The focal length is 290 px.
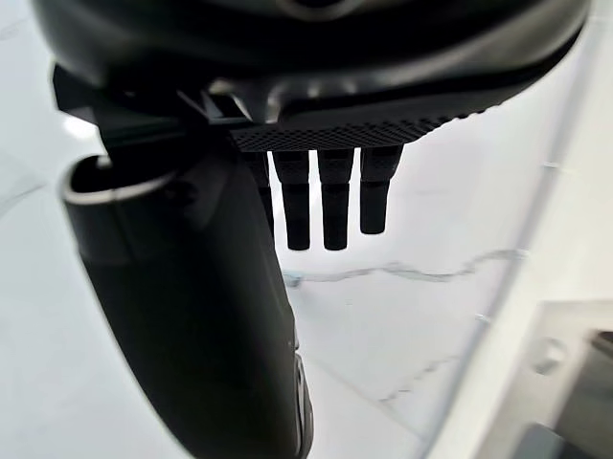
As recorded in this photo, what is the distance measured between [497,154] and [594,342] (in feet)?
0.951

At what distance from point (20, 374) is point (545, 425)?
59.6 centimetres

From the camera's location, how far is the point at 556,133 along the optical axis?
0.392 metres

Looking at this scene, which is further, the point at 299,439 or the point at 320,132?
the point at 299,439

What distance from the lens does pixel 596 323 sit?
18.3 cm

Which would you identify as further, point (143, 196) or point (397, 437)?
point (397, 437)

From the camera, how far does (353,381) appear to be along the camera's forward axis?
0.349m

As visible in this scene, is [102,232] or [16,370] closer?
[102,232]

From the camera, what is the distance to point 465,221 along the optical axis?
37.7cm

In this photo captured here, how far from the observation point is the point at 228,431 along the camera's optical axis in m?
0.061

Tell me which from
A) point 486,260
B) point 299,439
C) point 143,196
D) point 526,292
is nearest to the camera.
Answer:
point 143,196

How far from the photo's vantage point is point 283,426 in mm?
70

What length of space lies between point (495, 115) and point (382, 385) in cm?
39.5

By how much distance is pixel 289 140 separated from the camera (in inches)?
2.50

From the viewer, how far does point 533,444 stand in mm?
182

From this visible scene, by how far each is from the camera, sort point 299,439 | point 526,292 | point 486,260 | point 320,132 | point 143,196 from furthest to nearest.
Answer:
1. point 486,260
2. point 526,292
3. point 299,439
4. point 320,132
5. point 143,196

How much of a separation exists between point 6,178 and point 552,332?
72.8 centimetres

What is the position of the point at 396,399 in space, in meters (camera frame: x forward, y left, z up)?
(0.337, -0.096, -0.190)

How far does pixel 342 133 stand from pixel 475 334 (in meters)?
0.363

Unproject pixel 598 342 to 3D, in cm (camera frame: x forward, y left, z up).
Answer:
(17.7, -17.7, -6.7)

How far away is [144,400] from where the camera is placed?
0.374 m

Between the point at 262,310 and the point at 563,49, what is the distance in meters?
0.089

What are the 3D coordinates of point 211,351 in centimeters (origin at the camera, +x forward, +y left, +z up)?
(5.1, 1.8, -2.0)
